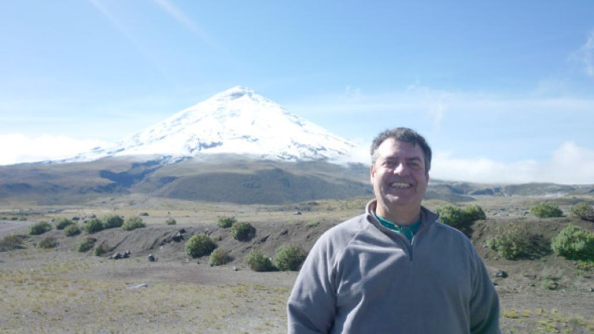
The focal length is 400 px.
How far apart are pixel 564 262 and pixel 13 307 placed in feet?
66.7

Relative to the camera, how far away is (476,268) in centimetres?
271

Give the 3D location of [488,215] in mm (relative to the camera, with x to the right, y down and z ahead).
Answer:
(15446, 3949, 32438)

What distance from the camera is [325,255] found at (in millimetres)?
2617

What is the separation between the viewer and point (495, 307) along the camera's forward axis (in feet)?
9.14

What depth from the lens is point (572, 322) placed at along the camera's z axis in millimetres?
10125

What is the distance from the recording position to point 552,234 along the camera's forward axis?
17453 mm

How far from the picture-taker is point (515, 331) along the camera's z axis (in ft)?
31.4

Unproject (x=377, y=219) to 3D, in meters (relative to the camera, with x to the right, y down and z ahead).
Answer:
(0.54, 0.36, 2.72)

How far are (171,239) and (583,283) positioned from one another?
24845 mm

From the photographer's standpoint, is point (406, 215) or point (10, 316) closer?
point (406, 215)

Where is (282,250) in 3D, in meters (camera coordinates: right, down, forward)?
(-0.81, 4.57, 22.09)

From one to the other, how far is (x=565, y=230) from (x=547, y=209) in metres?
6.22

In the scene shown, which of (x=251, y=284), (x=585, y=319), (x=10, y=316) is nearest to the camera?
(x=585, y=319)

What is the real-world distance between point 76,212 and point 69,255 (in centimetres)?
5514

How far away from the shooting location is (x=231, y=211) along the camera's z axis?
3046 inches

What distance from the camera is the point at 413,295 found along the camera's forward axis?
2.45m

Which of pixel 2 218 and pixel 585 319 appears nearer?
pixel 585 319

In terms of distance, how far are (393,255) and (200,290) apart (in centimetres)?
1565

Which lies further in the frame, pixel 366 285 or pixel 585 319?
pixel 585 319

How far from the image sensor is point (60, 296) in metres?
15.8

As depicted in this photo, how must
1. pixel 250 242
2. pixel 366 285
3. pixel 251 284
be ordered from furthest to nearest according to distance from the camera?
pixel 250 242
pixel 251 284
pixel 366 285

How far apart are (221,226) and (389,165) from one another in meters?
29.1
